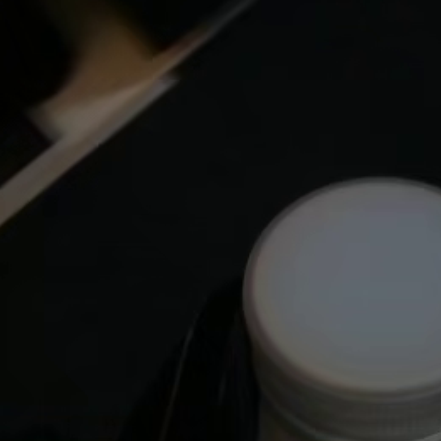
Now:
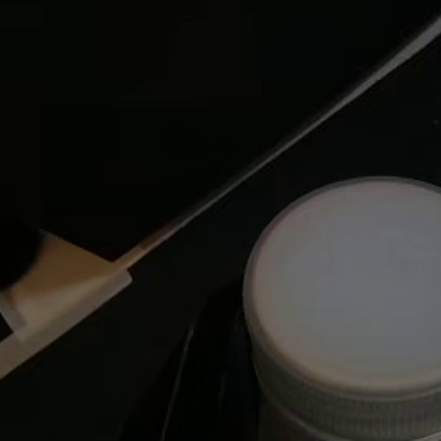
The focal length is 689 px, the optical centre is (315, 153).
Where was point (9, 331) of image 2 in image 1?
[47, 144]
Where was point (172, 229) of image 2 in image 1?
[204, 35]
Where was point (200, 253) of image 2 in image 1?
[235, 54]
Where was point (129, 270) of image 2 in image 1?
[166, 76]
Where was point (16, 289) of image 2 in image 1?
[53, 102]
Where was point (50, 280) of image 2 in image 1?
[86, 92]
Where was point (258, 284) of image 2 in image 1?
on the gripper
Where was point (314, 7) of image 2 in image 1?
out of view
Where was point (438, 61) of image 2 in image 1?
out of view
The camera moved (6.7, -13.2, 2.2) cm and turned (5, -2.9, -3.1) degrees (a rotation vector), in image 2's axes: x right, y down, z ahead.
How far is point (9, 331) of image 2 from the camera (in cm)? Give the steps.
Same point in image 1: (47, 144)
Lens distortion: small
Without the rotation = (47, 144) rotated by (-5, 2.9, 3.1) degrees = (85, 190)
Disparity in y = 190 − 331 = -141 px
Pixels from centre = 190 − 153 = 37 px
Depth = (focal length × move down − pixels from centre × move ahead) / disparity = (689 × (-13.2) − 37 × 2.2) / (-141) = (-9094.8 − 81.4) / (-141) = -9176.2 / (-141) = 65.1 cm
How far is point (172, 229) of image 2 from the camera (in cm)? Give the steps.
Same point in image 1: (204, 35)
Lens distortion: small
Without the rotation = (204, 35) rotated by (-5, 2.9, 3.1) degrees = (245, 92)
Disparity in y = 92 − 229 = -137 px
Pixels from centre = 92 − 153 = -61 px
Depth = (focal length × move down − pixels from centre × move ahead) / disparity = (689 × (-13.2) − (-61) × 2.2) / (-137) = (-9094.8 − (-134.2)) / (-137) = -8960.6 / (-137) = 65.4 cm
